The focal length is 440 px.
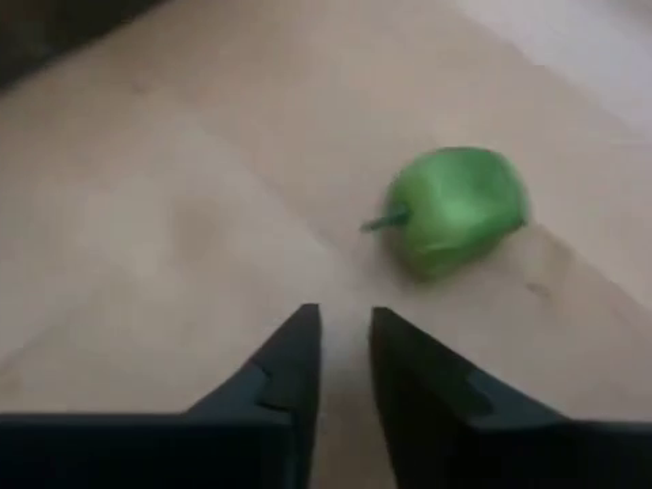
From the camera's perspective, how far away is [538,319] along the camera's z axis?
0.116 m

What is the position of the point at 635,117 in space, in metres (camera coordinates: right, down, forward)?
(0.095, -0.039, 0.140)

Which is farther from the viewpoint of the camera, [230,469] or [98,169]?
[98,169]

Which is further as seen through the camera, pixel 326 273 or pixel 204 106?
pixel 204 106

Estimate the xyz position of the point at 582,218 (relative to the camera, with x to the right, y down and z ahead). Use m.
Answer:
(0.072, -0.007, 0.127)

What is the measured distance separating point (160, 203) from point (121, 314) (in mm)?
34

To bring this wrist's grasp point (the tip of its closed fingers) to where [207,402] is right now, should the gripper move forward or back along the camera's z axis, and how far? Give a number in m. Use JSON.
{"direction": "back", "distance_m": 0.049}

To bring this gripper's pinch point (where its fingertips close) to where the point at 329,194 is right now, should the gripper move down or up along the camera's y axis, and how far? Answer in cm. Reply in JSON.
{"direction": "up", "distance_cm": 3.4}

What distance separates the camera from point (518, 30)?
0.153 metres

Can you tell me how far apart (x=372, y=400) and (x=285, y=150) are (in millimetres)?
76

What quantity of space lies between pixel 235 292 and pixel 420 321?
0.049 meters

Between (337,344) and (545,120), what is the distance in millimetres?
95

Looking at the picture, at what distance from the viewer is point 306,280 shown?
0.119 metres

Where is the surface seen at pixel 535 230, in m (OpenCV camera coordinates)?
(0.058, -0.004, 0.125)

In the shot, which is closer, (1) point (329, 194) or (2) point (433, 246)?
(2) point (433, 246)

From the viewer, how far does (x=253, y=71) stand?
145 mm

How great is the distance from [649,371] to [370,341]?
0.070 metres

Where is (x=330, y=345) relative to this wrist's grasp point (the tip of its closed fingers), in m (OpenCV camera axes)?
(-0.005, 0.006, 0.004)

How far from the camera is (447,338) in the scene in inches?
4.49

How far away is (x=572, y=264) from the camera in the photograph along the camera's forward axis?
0.122 m

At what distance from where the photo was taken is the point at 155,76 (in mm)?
144

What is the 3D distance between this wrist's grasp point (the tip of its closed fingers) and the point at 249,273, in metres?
0.031

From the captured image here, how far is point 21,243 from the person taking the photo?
122 millimetres

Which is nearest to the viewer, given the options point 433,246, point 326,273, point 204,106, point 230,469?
point 230,469

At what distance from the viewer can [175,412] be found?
0.106 metres

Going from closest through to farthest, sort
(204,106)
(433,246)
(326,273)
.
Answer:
(433,246) < (326,273) < (204,106)

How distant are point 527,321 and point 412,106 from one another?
73 mm
